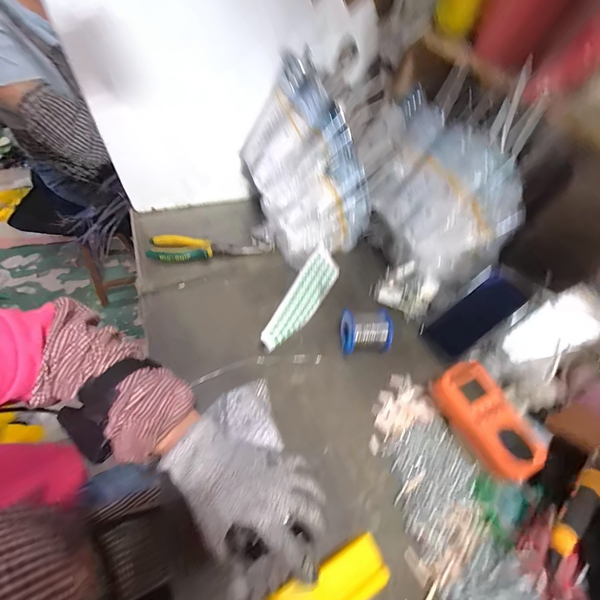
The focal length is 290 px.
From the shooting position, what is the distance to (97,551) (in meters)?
0.365

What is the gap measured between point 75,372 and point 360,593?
0.359 metres

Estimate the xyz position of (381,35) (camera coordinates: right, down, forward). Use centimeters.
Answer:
(14.3, -46.7, 50.6)

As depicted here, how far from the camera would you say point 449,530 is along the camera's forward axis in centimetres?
32.7

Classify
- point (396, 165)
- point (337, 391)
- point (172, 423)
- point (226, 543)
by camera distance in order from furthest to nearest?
point (396, 165)
point (337, 391)
point (172, 423)
point (226, 543)

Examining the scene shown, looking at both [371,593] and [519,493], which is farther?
[519,493]

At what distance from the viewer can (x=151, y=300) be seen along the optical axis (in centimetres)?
46.8

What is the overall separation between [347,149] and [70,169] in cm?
83.1

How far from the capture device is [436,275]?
490 millimetres

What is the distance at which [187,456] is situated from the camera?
28.1 cm

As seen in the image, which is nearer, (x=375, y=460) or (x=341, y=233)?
(x=375, y=460)

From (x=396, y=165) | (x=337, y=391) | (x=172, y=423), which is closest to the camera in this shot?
(x=172, y=423)

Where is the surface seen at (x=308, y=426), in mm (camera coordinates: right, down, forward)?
(11, 171, 387)

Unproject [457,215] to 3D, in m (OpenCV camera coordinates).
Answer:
(0.230, -0.123, 0.419)

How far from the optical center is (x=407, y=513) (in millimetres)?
338

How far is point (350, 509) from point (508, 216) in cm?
47.0

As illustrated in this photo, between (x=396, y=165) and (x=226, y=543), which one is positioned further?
(x=396, y=165)

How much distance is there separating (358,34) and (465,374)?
568mm

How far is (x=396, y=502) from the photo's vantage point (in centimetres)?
34.3

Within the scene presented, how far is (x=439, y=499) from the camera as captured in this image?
34.3 cm

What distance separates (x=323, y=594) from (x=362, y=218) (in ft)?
1.665

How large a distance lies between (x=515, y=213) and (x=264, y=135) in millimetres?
422

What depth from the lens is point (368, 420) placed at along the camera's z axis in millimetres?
393
